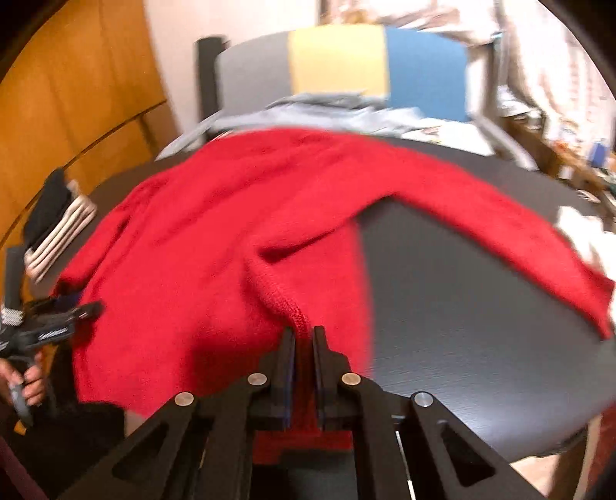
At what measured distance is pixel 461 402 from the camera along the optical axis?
11.6 centimetres

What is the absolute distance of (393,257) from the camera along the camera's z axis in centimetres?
20.6

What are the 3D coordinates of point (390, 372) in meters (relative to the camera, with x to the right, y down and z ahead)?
(0.059, 0.073, 0.142)

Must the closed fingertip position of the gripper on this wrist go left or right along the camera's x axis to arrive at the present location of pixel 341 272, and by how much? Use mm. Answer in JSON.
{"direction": "right", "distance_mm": 31}

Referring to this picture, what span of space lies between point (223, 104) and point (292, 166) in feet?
3.015

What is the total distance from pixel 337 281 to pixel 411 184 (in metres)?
0.178

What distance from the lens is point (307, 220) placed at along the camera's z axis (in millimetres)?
225

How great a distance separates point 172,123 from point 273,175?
1.428 meters

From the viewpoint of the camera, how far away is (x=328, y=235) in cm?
22.9

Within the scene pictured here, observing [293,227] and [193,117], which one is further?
[193,117]

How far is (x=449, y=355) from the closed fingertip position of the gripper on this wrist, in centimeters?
11.0

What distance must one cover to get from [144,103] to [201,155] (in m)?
1.127

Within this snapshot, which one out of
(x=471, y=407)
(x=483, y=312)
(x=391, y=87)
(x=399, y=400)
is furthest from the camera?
(x=391, y=87)

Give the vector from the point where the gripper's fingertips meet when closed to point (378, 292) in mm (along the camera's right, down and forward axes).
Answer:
(59, -15, 56)

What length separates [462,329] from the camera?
15.2 centimetres

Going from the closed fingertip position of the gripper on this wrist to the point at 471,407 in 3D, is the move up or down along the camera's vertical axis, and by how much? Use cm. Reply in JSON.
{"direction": "down", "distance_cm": 6.3}

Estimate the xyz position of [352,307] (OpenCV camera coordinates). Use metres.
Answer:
(0.037, 0.032, 0.177)

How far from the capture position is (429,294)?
0.580 ft

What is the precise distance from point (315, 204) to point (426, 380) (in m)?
0.191

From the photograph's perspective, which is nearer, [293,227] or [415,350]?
[415,350]

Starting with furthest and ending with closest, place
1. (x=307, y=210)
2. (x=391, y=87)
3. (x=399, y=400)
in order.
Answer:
(x=391, y=87)
(x=307, y=210)
(x=399, y=400)

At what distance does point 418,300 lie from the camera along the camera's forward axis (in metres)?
0.175

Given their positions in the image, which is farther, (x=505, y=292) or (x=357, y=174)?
(x=357, y=174)

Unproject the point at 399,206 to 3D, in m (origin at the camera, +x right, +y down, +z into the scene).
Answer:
(0.110, -0.069, 0.253)

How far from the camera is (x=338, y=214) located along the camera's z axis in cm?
23.5

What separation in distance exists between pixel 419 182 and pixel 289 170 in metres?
0.174

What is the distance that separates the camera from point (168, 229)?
0.247 m
